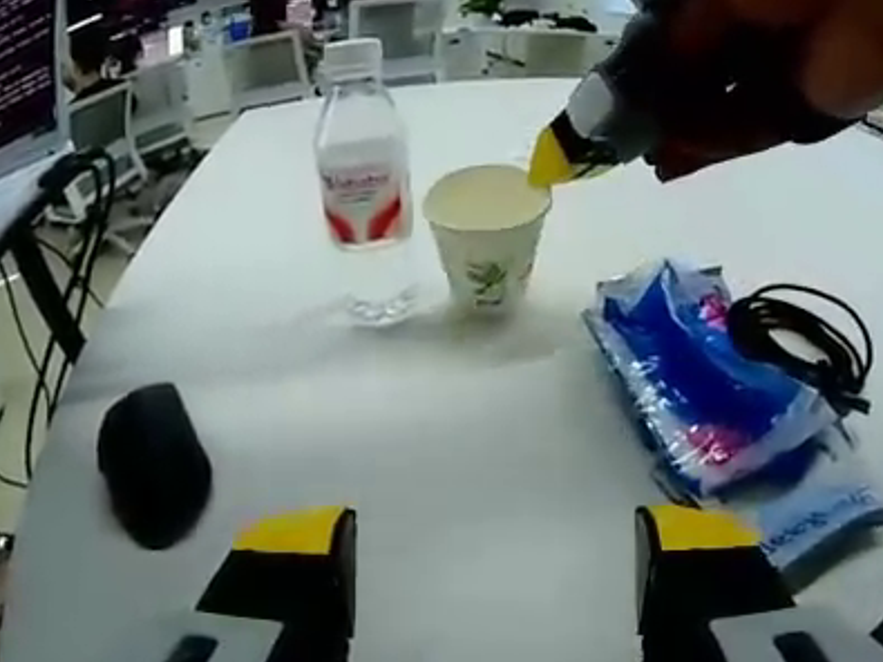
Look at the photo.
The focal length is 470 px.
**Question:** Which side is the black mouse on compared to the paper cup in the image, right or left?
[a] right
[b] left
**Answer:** b

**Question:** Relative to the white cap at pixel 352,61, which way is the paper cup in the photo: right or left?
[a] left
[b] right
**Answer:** b

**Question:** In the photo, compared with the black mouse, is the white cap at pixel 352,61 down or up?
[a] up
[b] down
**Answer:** a

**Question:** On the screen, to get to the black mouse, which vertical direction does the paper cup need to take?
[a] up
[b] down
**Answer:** b

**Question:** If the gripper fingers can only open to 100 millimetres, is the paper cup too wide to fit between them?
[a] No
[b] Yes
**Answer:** a

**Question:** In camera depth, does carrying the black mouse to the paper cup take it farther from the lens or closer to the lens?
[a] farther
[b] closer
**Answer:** a

